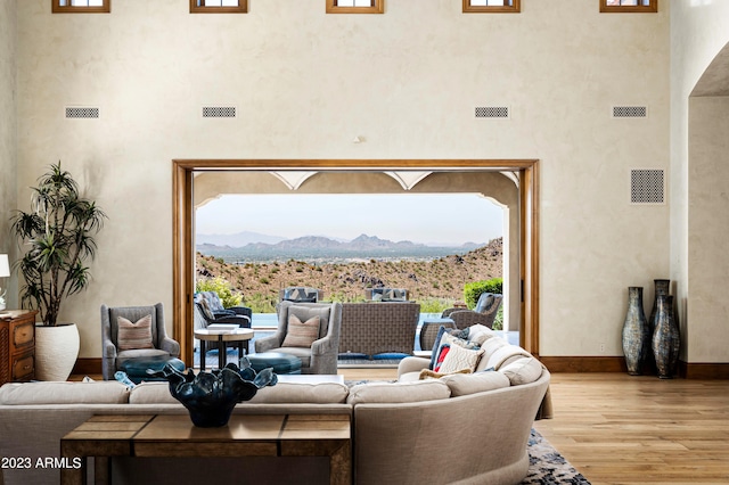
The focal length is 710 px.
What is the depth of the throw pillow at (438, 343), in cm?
593.4
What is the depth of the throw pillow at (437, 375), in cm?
462.1
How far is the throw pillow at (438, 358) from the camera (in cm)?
568.4
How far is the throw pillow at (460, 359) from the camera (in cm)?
527.7
